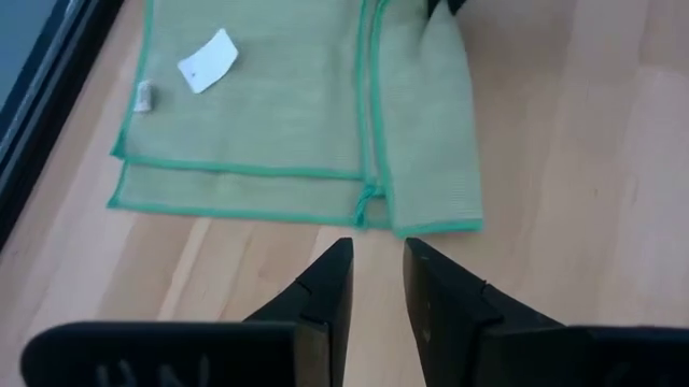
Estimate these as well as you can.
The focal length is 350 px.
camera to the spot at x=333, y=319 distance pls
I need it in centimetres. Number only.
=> 6.3
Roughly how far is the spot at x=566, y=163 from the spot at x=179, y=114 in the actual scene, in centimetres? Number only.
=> 29.9
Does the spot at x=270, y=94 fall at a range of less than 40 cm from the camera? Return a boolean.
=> true
